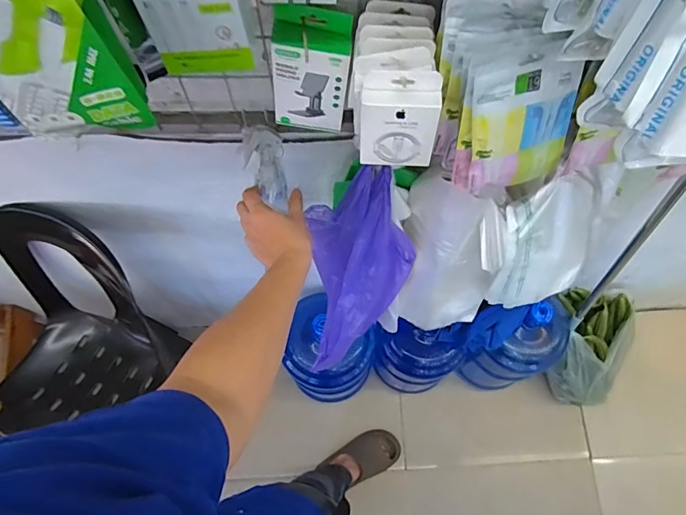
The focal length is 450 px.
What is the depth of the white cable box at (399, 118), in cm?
44.8
